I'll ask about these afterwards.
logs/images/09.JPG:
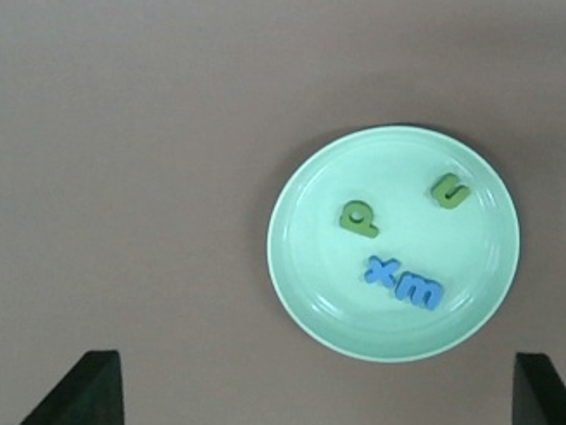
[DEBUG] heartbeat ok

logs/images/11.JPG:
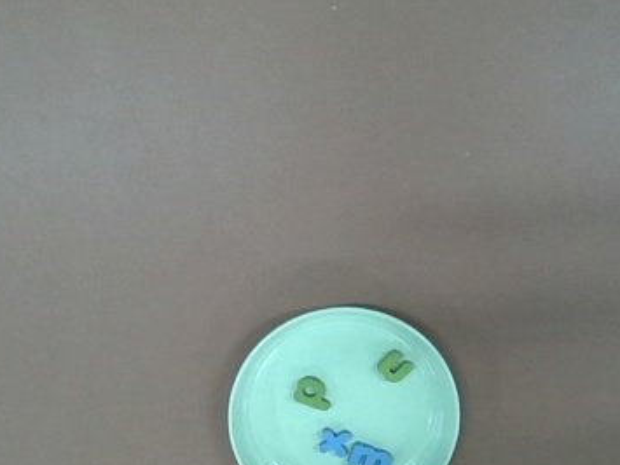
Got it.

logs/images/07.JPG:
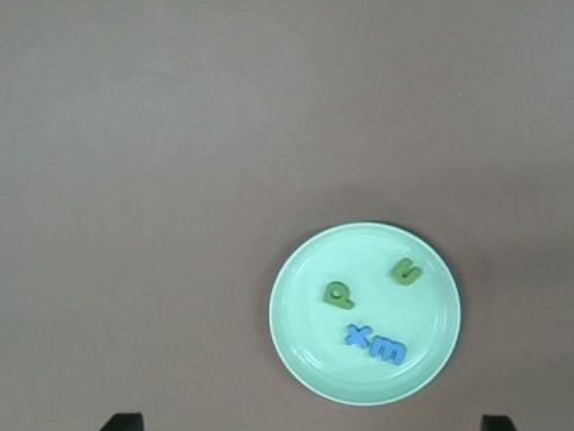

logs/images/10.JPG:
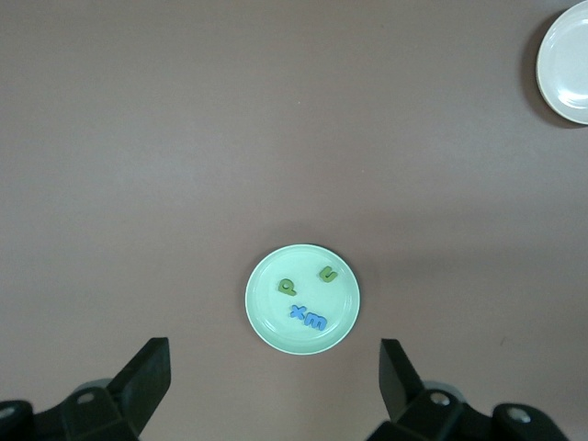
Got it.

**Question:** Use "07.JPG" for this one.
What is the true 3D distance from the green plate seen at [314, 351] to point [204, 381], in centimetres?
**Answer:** 13.0

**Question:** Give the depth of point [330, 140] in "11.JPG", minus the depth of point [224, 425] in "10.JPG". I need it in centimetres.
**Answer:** -10.1

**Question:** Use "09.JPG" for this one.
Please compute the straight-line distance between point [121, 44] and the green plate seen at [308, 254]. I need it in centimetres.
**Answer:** 22.2

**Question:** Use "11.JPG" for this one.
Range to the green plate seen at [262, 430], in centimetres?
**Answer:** 59.3

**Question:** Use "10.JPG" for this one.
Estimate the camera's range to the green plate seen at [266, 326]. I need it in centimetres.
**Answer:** 64.3

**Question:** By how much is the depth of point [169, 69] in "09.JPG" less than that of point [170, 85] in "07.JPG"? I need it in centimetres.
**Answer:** 8.3

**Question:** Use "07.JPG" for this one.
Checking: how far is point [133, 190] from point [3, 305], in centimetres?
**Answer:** 20.0

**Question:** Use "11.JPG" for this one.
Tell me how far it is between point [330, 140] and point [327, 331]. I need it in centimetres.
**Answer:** 16.2

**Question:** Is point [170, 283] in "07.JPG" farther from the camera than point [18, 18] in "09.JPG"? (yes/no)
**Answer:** Yes

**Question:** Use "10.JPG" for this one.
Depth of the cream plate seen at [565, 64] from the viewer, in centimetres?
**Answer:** 59.1

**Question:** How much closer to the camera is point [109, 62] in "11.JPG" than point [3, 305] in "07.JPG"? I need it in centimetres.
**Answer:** 9.6

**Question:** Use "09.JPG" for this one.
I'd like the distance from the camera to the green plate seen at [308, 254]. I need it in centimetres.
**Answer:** 56.0

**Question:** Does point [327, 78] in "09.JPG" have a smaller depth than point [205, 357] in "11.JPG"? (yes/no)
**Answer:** Yes

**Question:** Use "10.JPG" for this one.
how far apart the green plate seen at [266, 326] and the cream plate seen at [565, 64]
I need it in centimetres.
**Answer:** 67.8

